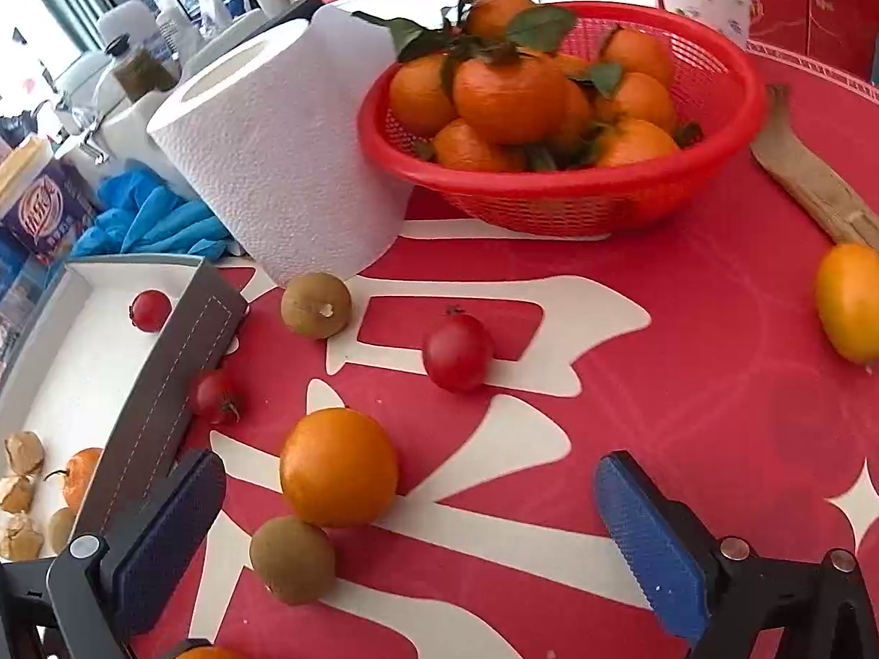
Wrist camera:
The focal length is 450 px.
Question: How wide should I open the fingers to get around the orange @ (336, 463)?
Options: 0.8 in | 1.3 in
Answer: 1.3 in

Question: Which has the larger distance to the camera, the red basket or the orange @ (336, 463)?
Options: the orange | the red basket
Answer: the red basket

